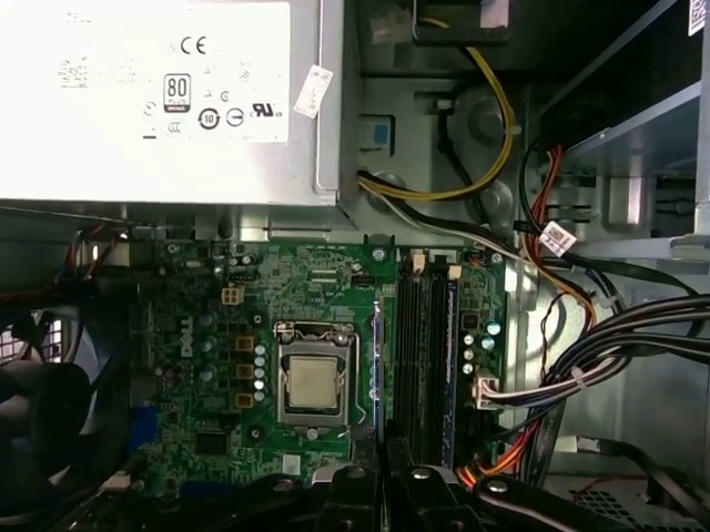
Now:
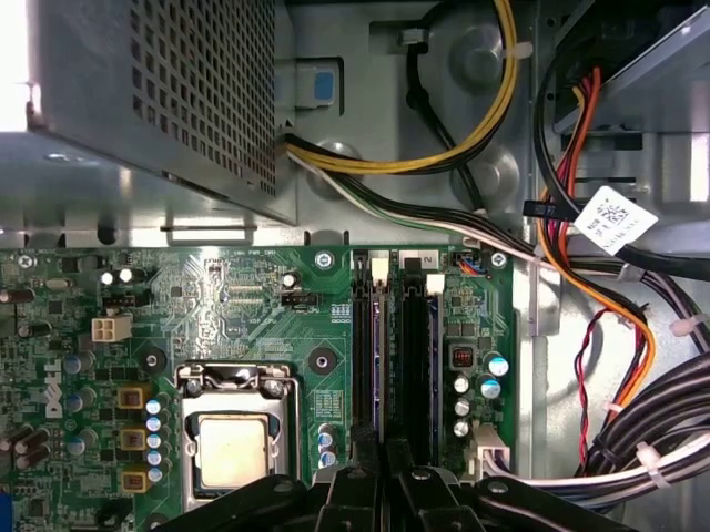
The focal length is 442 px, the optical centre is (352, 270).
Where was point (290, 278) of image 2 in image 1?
[358, 265]
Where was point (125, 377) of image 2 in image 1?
[238, 330]
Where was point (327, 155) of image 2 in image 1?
[387, 185]
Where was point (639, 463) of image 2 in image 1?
[572, 377]
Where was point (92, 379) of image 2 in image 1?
[214, 330]
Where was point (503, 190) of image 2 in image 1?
[501, 210]
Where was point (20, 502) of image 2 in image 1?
[161, 414]
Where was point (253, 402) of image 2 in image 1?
[327, 349]
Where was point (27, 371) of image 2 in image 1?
[169, 324]
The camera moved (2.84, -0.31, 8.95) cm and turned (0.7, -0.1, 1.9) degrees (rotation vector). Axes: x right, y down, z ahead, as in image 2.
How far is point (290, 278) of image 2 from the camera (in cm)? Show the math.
In image 1: (358, 265)
Lens distortion: small
With the camera's turn undone = (358, 265) rotated by (-0.7, 0.1, -1.9) degrees = (359, 270)
Parallax in x = 359 − 290 = 69 px
Pixels from centre = 359 − 352 = 7 px
Depth = (focal length × move right − pixels from centre × move ahead) ÷ parallax = (442 × 2.84 − 7 × 8.95) ÷ 69 = (1255.28 − 62.65) ÷ 69 = 1192.63 ÷ 69 = 17.3 cm
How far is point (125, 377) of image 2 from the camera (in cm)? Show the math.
In image 1: (238, 330)
Lens distortion: small
With the camera's turn undone = (238, 330) rotated by (-0.7, 0.1, -1.9) degrees = (241, 339)
Parallax in x = 241 − 125 = 116 px
Pixels from centre = 241 − 352 = -111 px
Depth = (focal length × move right − pixels from centre × move ahead) ÷ parallax = (442 × 2.84 − (-111) × 8.95) ÷ 116 = (1255.28 − (-993.45)) ÷ 116 = 2248.73 ÷ 116 = 19.4 cm
